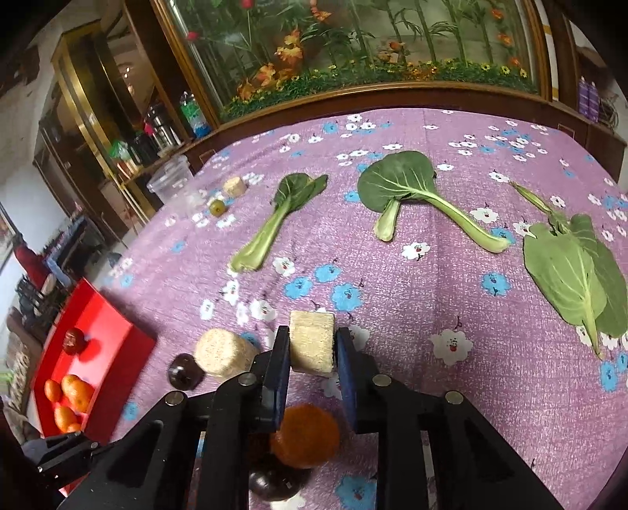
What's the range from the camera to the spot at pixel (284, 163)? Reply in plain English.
The depth is 0.354 m.
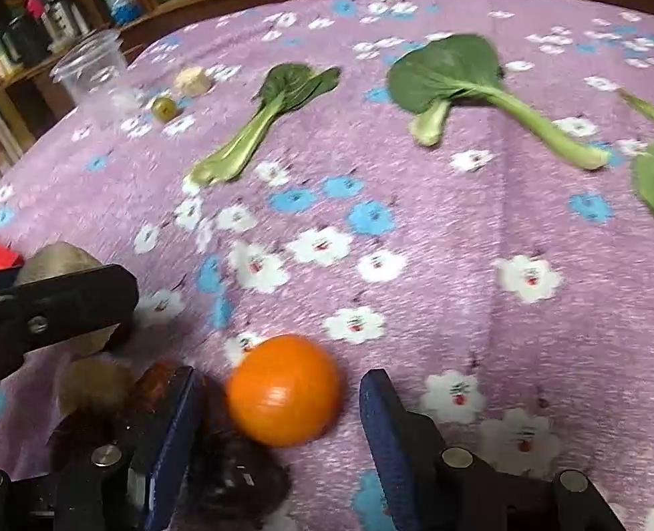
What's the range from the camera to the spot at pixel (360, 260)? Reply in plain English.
The depth is 0.170 m.
